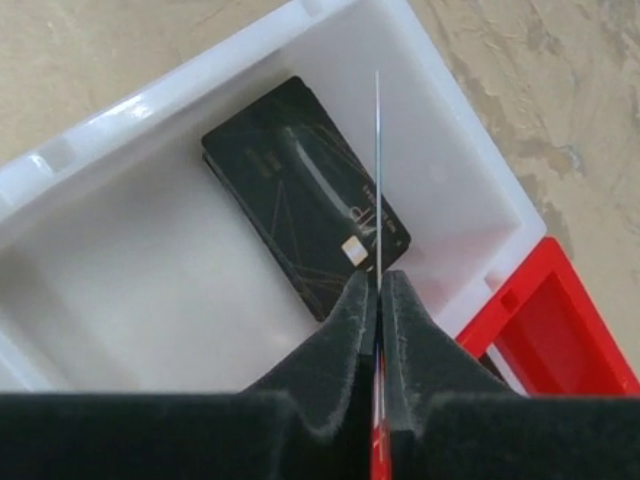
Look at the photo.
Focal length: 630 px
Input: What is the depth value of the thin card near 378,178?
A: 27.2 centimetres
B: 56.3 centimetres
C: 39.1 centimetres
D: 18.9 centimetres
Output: A
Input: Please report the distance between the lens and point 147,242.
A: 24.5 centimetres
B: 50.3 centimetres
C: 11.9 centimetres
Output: A
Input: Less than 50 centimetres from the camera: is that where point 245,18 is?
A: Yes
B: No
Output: A
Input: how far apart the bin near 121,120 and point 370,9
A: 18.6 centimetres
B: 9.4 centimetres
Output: B
